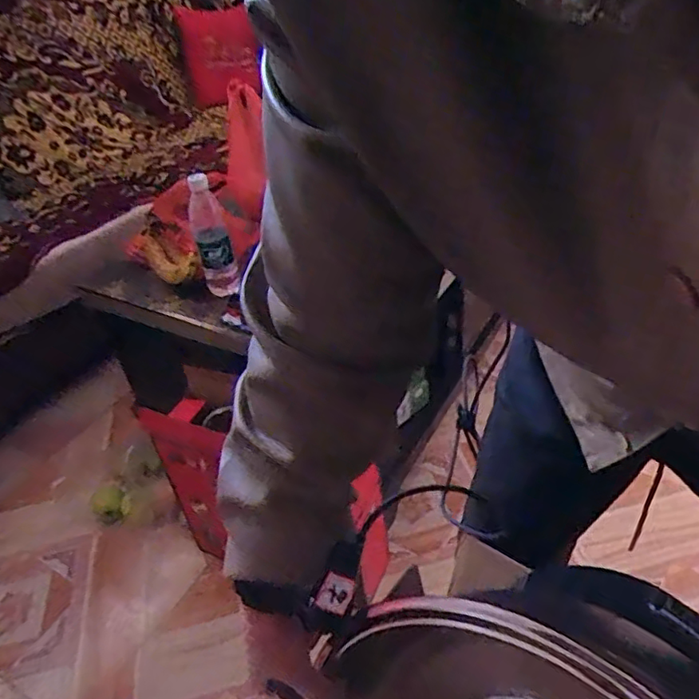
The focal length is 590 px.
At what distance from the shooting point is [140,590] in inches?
48.59

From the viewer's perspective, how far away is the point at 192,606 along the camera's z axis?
1.138 meters

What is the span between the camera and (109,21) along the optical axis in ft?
6.248

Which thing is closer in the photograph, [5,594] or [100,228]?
[5,594]

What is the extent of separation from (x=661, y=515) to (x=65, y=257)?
148.5 centimetres

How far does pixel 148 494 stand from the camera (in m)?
1.319

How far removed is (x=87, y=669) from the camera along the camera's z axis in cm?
112.7

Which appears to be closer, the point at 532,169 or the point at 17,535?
the point at 532,169

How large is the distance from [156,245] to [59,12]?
1.180 m

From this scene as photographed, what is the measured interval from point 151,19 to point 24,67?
1.786ft

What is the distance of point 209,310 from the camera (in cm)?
118.7

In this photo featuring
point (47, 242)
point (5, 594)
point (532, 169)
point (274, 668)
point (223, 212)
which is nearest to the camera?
point (532, 169)

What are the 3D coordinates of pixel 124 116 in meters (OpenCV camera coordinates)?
(-0.735, -0.761, 1.935)

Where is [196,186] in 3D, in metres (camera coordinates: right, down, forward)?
(-0.253, -0.271, 0.984)

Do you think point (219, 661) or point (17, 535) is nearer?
point (219, 661)

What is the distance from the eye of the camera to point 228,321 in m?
1.044

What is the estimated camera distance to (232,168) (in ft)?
3.803

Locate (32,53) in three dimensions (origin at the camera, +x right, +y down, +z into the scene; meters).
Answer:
(-0.905, -0.844, 1.694)

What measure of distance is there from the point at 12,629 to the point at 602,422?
1.234 m

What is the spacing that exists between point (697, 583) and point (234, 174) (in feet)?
3.827

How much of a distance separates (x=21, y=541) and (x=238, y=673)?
639 mm

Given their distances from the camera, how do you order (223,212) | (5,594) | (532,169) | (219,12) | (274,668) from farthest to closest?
(219,12), (5,594), (223,212), (274,668), (532,169)

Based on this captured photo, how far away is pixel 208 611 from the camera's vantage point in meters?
1.136
